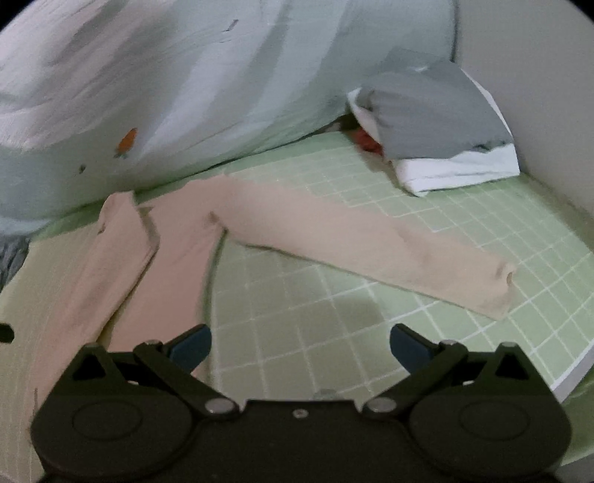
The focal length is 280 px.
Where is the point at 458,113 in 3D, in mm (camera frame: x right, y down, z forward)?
(249, -227, 346)

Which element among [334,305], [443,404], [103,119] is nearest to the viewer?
[443,404]

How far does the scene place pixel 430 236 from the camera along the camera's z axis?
0.299 meters

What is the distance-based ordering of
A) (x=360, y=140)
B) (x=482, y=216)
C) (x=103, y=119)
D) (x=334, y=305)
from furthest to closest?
(x=360, y=140) → (x=103, y=119) → (x=482, y=216) → (x=334, y=305)

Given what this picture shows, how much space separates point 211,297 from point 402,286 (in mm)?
193

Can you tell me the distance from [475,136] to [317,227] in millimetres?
281

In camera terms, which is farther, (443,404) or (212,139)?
(212,139)

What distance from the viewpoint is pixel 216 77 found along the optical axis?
396 mm

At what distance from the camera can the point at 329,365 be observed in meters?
0.203

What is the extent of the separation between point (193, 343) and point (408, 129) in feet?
1.300

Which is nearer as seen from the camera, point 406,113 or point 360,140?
point 406,113

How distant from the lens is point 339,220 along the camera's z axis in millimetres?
346

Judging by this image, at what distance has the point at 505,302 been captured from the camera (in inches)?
8.37

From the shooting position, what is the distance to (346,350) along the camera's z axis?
210 millimetres

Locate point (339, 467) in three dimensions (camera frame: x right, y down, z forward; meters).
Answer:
(0.006, 0.037, 0.038)

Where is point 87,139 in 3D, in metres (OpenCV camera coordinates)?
(-0.411, -0.222, 0.372)

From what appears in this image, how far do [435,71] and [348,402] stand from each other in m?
0.628

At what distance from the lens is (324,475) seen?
3.6 centimetres

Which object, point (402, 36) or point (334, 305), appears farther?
point (402, 36)

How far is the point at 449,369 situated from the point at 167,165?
1.874 ft

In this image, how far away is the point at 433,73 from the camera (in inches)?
16.97

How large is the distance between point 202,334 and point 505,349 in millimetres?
120

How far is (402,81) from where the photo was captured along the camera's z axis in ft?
1.344
